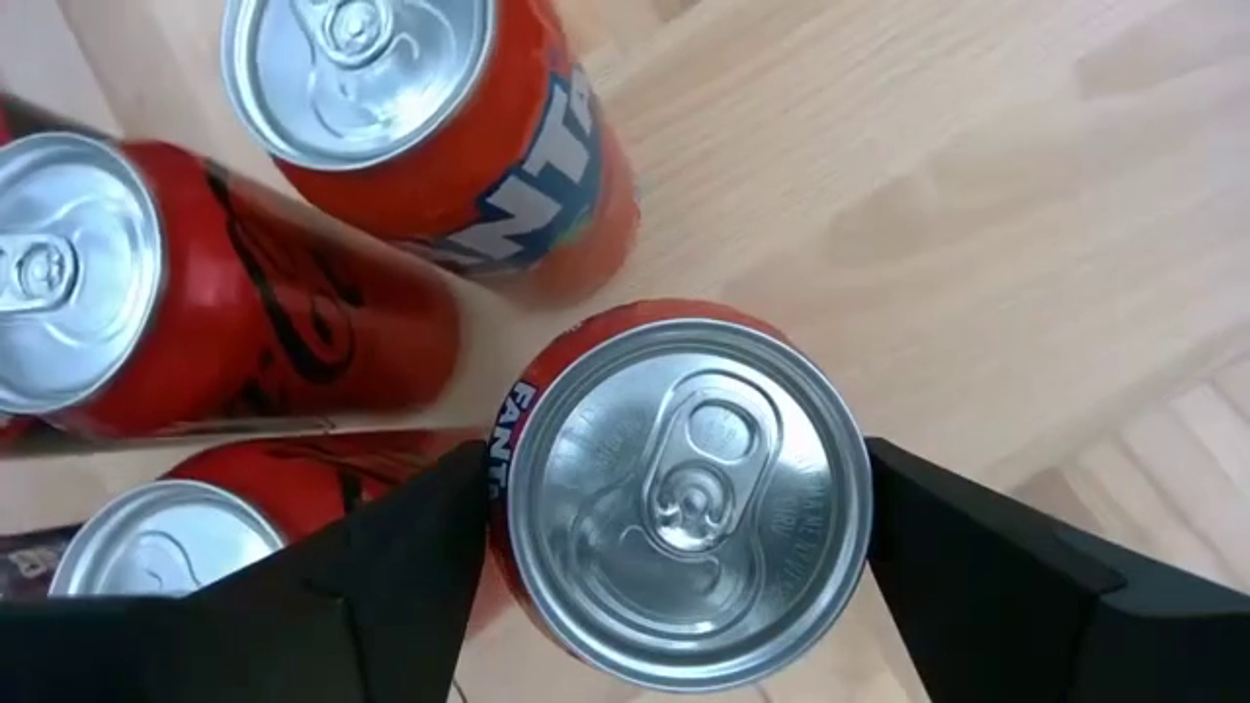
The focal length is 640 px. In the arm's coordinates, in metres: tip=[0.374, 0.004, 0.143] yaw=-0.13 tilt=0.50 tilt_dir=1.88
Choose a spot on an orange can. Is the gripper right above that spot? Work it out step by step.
Orange can: at (674, 496)
Where the gripper would land: (680, 463)
Gap right in the picture ≈ 0.002 m
Gap up in the picture ≈ -0.003 m
Picture right, in the arm's axes = (cos(yaw), sin(yaw)) = (cos(-0.13), sin(-0.13)) = (0.992, -0.130)
Picture up, in the arm's axes = (-sin(yaw), cos(yaw)) = (0.130, 0.992)
Move = gap right · picture right + gap up · picture up = 0.002 · (0.992, -0.130) + (-0.003) · (0.130, 0.992) = (0.002, -0.003) m
Goal = tip + move = (0.374, 0.004) + (0.002, -0.003) = (0.376, 0.001) m
Length of the move = √(0.002² + (-0.003)²) = 0.004 m
Lined up (within 0.02 m)? 0.004 < 0.02, so yes
